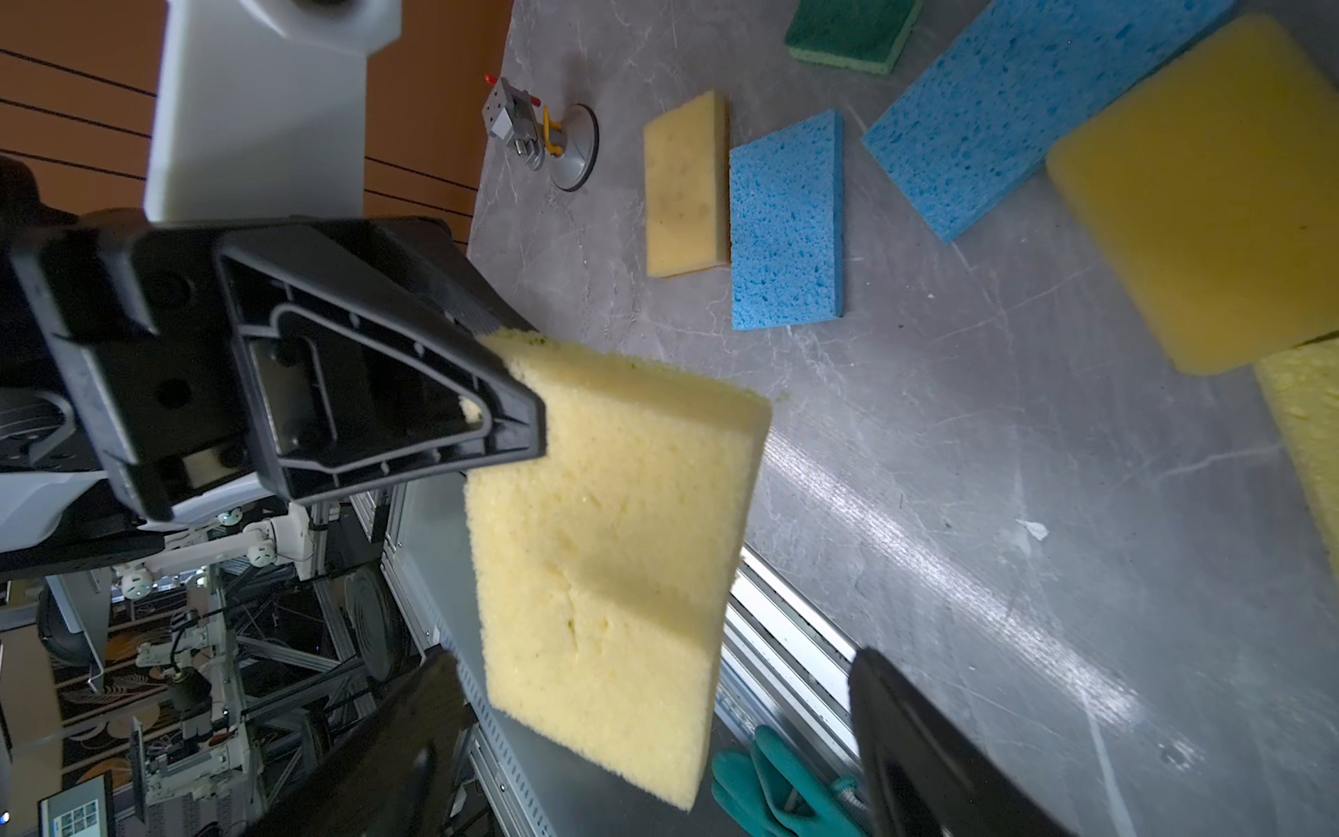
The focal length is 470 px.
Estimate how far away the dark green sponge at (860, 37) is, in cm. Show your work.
Actual span ≈ 7.3 cm
Edge pixels: (784, 37), (909, 37)
Apparent span = 909 - 784 = 125 px
Depth = focal length * actual span / apparent span = 470 * 7.3 / 125 = 27.4 cm
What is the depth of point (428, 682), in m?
0.084
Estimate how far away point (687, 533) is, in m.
0.094
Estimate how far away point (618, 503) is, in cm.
9.9
